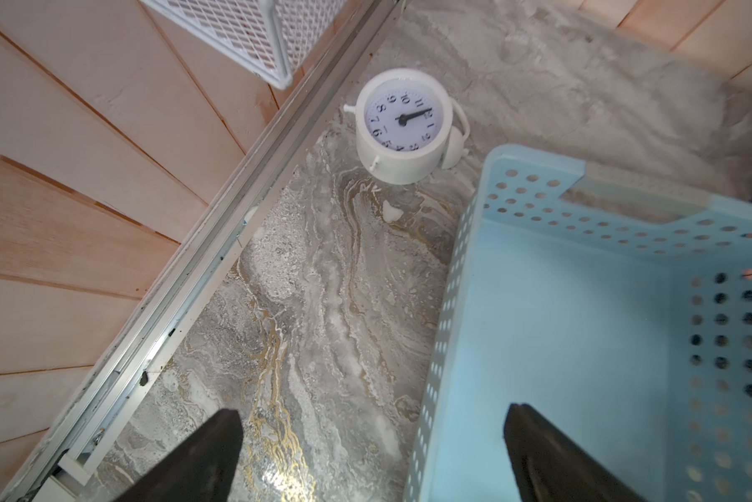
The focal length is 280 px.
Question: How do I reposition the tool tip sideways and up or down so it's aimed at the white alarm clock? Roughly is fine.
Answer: Right: 3 centimeters / up: 6 centimeters

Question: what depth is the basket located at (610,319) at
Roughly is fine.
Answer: 24 centimeters

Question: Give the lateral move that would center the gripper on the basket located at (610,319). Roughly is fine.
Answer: Right: 20 centimeters

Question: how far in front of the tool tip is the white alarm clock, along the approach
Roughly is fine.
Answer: 20 centimeters

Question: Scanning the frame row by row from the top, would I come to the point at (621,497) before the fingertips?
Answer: No

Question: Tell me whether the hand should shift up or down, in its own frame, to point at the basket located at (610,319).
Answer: Down

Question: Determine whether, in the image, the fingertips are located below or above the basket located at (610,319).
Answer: Below

